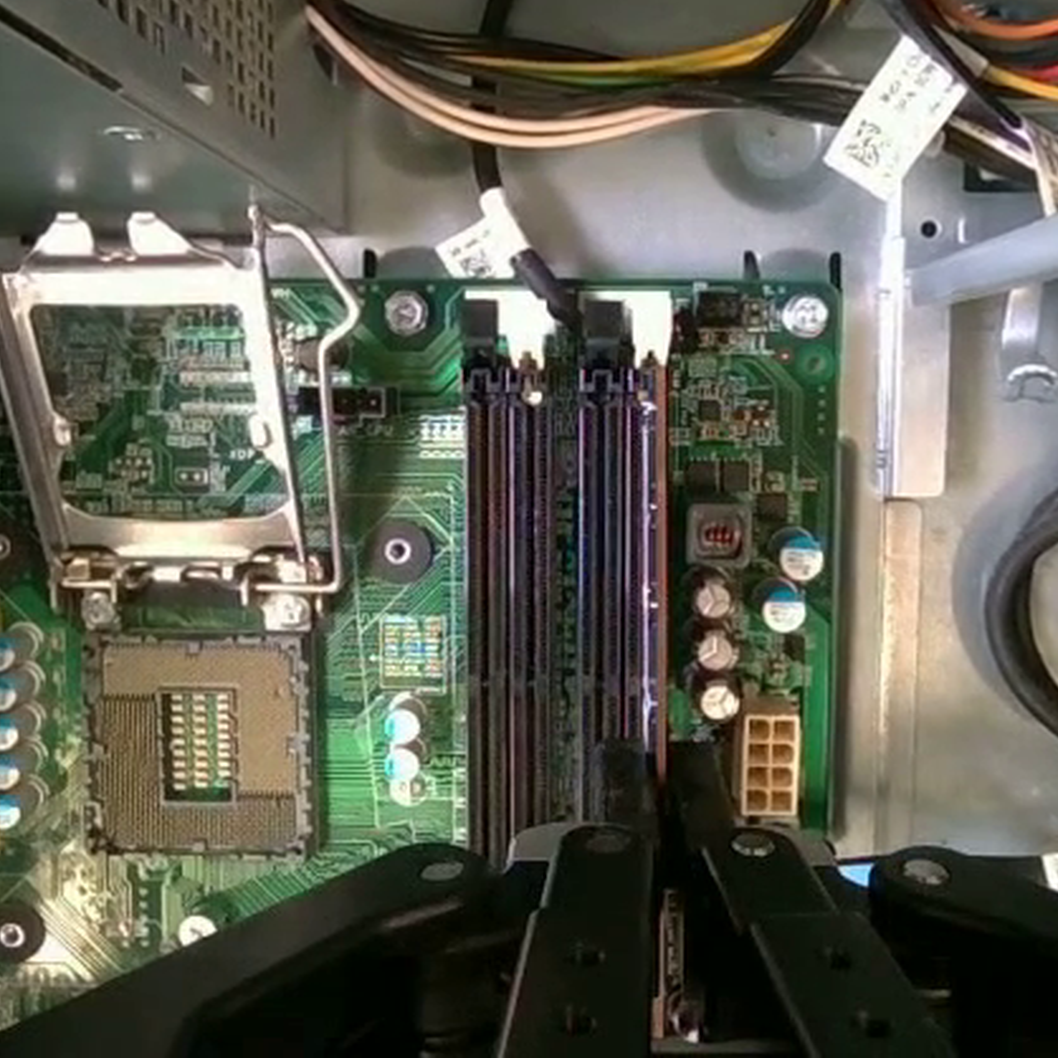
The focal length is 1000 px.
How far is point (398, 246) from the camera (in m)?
0.189
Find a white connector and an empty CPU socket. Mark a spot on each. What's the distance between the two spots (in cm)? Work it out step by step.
White connector: pixel (770, 753), depth: about 17.7 cm
Empty CPU socket: pixel (193, 732), depth: about 18.5 cm
Difference across the image: about 10.6 cm
Depth difference = 18.5 - 17.7 = 0.8 cm
Straight-line distance = sqrt(difference across the image^2 + depth difference^2) = sqrt(10.6^2 + 0.8^2) = 10.6 cm
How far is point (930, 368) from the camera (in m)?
0.186
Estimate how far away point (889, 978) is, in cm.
8.3
